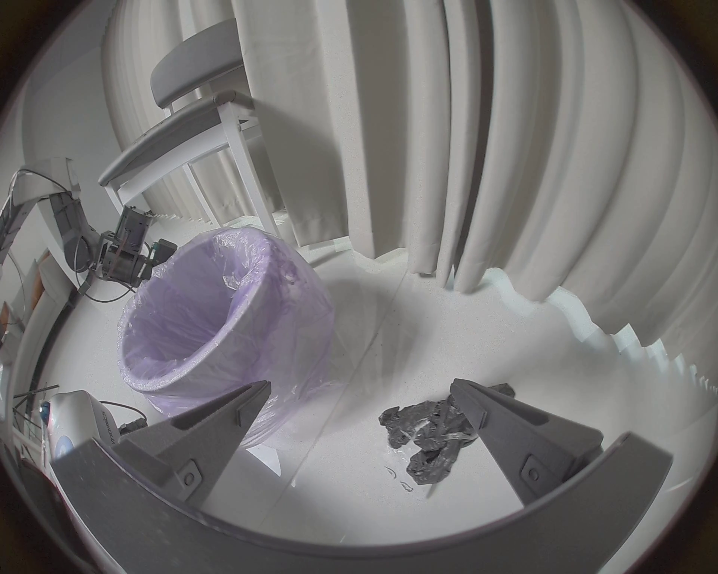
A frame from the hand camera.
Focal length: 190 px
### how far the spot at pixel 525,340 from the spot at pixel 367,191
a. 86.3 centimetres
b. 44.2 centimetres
b

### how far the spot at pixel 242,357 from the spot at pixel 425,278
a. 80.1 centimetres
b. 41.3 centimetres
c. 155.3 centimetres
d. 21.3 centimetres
b

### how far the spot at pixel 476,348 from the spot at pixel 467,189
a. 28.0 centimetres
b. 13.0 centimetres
a

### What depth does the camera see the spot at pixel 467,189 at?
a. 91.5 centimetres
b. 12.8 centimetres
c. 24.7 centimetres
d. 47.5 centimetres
c

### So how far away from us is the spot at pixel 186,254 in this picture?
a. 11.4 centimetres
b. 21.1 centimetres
b

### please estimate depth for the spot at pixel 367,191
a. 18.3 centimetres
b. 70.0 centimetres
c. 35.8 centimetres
c

